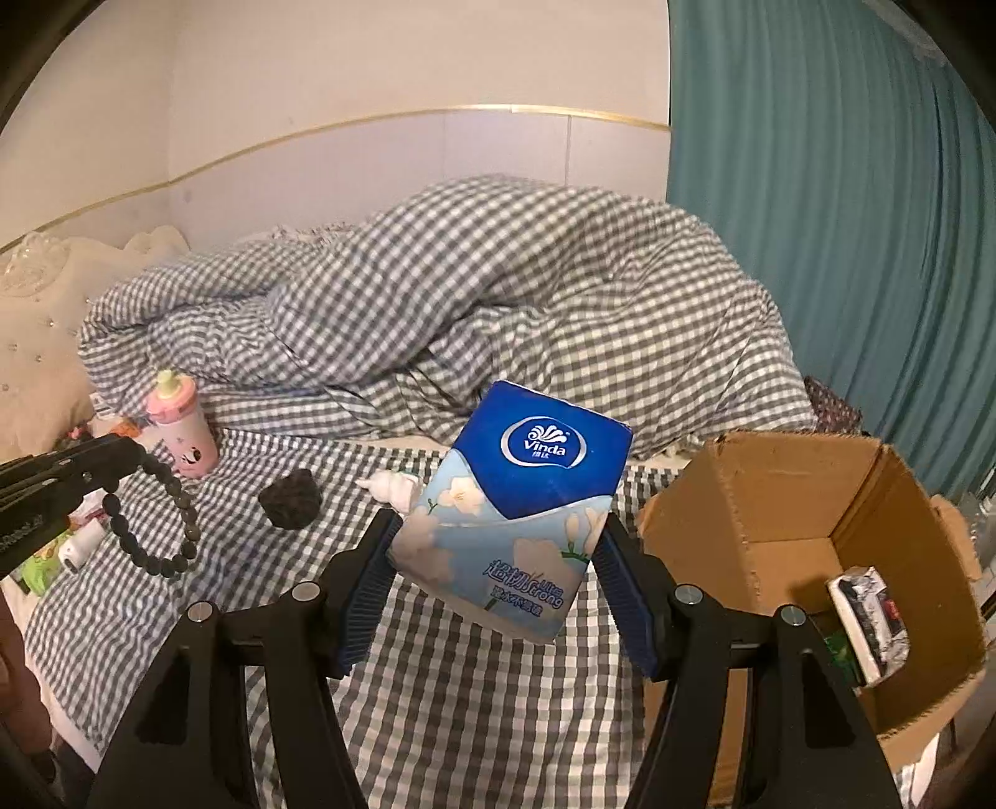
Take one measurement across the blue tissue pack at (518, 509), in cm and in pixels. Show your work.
Physical span ~ 5.0 cm
Edges: (435, 473), (595, 543)
Span in the image = sqrt((595 - 435)**2 + (543 - 473)**2) = 175 px
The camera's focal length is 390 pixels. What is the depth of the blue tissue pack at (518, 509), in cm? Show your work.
Distance from the camera = focal length * physical span / span in the image = 390 * 5.0 / 175 = 11.1 cm
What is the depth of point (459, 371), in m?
0.463
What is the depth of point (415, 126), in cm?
96.5
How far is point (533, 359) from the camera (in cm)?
40.9
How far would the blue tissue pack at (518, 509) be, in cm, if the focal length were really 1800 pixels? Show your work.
Distance from the camera = focal length * physical span / span in the image = 1800 * 5.0 / 175 = 51.4 cm
